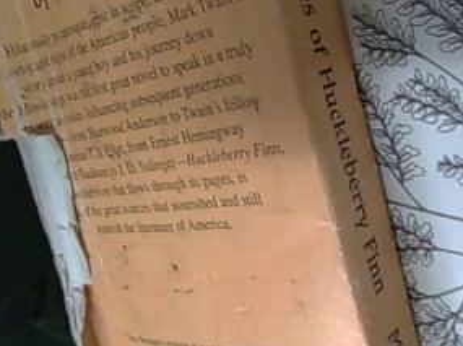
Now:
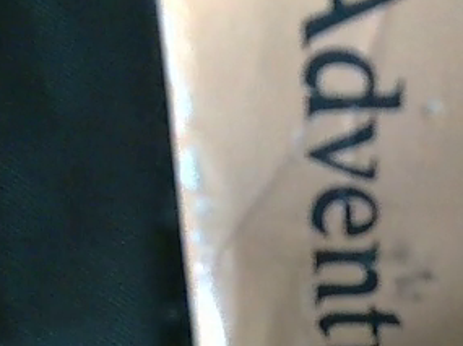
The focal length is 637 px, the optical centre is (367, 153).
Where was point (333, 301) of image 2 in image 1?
moved
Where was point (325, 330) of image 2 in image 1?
moved
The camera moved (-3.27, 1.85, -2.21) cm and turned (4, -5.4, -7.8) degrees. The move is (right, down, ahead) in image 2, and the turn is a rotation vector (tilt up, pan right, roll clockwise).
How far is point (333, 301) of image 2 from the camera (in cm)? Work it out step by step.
Same point in image 1: it moved, so can't triangulate
Depth by eye ≈ 5.3 cm
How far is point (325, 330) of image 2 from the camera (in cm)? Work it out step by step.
Same point in image 1: it moved, so can't triangulate
Depth by eye ≈ 5.3 cm
